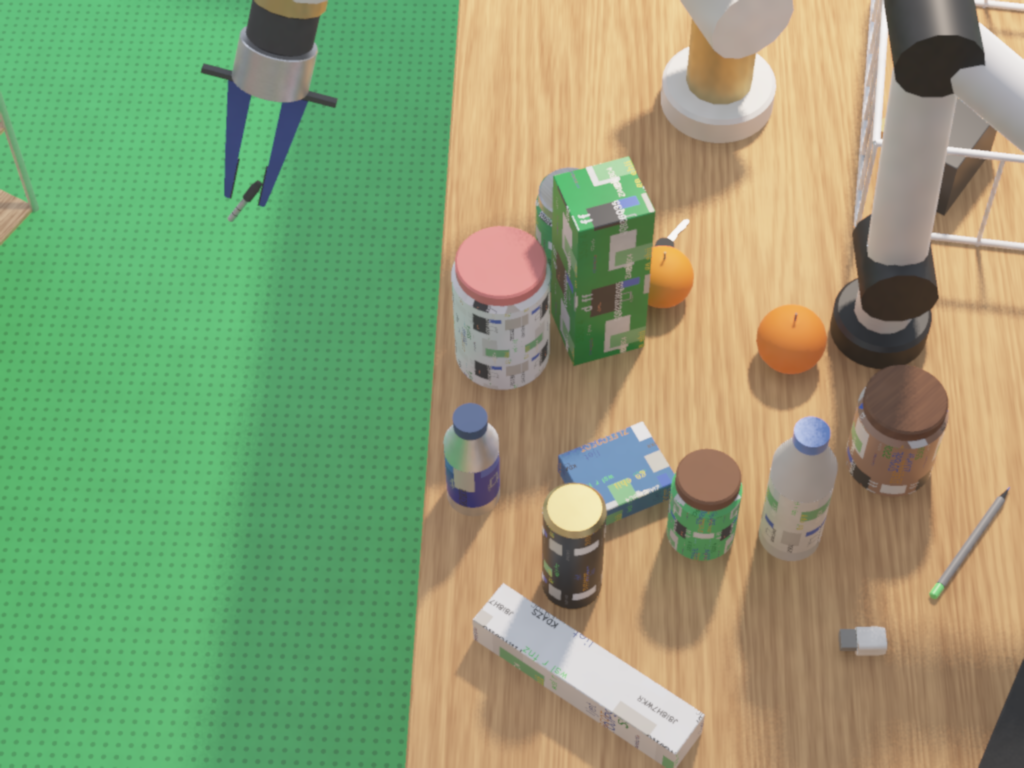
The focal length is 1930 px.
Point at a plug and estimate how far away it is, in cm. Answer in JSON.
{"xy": [863, 640], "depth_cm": 165.3}
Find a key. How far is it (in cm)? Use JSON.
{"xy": [672, 237], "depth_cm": 192.1}
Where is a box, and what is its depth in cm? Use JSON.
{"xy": [601, 259], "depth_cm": 171.1}
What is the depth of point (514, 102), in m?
2.027
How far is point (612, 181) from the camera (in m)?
1.699
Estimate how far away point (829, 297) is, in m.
1.880
